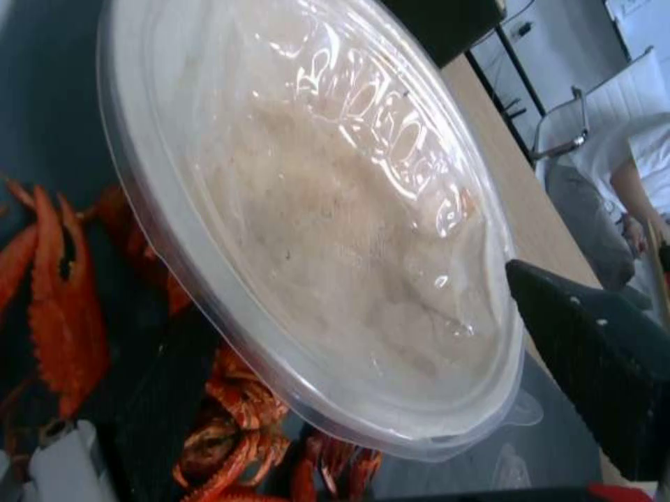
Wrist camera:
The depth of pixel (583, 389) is 8 cm.
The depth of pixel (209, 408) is 13 cm.
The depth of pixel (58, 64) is 13 cm.
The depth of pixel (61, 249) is 11 cm.
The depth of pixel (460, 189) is 20 cm.
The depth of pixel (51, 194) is 12 cm.
